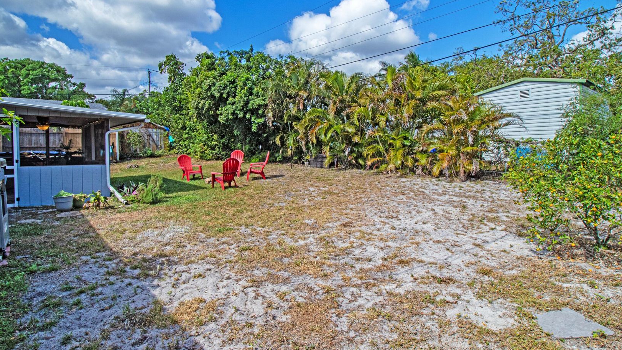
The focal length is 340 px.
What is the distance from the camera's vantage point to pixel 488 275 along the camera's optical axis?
12.2 feet

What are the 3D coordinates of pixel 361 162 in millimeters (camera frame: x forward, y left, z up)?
(12929, -1899, 466)

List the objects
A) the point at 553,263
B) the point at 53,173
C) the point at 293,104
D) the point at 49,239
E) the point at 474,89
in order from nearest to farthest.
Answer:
the point at 553,263
the point at 49,239
the point at 53,173
the point at 474,89
the point at 293,104

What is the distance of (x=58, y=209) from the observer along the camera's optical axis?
22.0 feet

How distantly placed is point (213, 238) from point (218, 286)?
5.51 ft

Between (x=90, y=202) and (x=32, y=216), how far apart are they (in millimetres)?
968

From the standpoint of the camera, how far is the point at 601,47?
19.5 meters

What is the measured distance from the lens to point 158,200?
7.80 m

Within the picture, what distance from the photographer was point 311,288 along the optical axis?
345 cm

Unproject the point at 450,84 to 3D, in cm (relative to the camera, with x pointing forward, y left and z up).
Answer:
(1116, -454, 297)

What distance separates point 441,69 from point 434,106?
56.6 ft

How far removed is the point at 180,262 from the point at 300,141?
10624 millimetres

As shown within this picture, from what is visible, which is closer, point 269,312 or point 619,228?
point 269,312

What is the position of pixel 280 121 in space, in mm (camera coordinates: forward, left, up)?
(15317, 1383, 2405)

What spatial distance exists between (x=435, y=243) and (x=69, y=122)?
902 cm

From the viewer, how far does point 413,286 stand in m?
3.50

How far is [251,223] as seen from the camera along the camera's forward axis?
5940 millimetres

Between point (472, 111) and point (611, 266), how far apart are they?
6.90 meters

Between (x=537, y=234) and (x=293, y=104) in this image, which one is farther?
(x=293, y=104)

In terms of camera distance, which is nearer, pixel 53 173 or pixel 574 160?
pixel 574 160

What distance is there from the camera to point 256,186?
32.8 feet

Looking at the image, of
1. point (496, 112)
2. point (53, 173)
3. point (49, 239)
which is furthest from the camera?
point (496, 112)

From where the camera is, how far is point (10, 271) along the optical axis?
3679 mm
